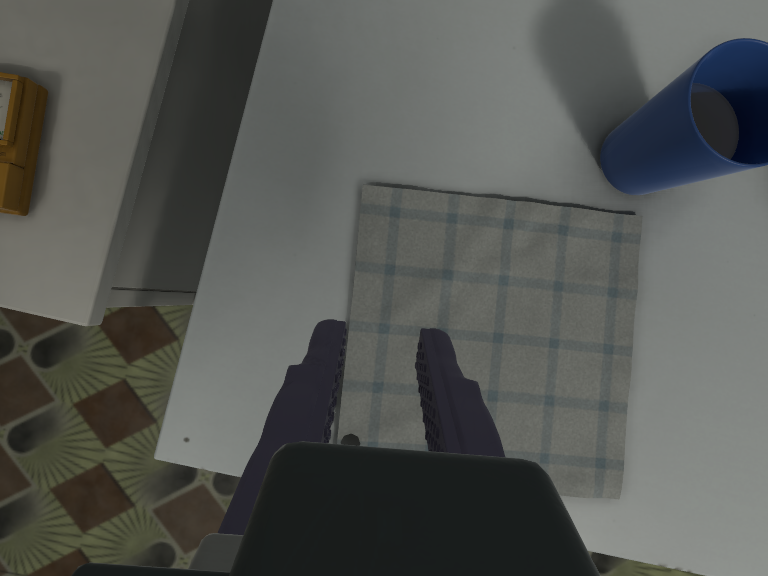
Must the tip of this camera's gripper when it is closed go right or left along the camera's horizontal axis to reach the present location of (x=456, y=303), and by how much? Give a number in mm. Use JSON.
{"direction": "right", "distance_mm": 56}

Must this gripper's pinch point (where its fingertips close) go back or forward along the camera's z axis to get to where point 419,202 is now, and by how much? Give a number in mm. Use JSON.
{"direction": "forward", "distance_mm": 156}

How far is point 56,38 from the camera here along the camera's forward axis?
13.85 inches

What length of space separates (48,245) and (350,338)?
0.847ft

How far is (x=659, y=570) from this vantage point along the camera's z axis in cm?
128.3

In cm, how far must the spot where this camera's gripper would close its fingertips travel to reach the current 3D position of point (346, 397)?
16.0

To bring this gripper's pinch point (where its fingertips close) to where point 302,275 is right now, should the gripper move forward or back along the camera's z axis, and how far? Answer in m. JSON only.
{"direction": "forward", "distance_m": 0.154}

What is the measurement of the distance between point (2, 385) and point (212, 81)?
1.188 m

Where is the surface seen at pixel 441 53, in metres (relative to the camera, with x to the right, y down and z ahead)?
(0.045, -0.182, 0.333)

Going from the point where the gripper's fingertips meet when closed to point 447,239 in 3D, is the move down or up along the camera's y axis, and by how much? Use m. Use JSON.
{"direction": "up", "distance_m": 0.059}

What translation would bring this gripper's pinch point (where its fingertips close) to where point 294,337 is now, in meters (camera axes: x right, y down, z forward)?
(-0.066, 0.015, 0.152)

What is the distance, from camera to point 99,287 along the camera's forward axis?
13.83 inches

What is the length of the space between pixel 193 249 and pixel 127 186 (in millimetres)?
205

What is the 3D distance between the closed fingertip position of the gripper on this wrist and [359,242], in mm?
162

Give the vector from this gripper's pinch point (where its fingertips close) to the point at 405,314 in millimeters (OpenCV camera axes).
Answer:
(17, -2, 153)

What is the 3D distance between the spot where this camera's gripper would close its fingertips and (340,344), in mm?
27

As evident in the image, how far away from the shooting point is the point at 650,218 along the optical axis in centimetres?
34.2

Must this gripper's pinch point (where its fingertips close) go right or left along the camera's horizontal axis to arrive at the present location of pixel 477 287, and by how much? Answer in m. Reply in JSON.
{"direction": "right", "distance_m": 0.072}

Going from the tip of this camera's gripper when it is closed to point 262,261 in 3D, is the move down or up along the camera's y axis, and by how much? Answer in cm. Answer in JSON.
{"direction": "up", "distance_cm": 4.1}

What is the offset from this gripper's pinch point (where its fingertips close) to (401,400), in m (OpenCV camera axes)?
(0.014, 0.062, 0.153)
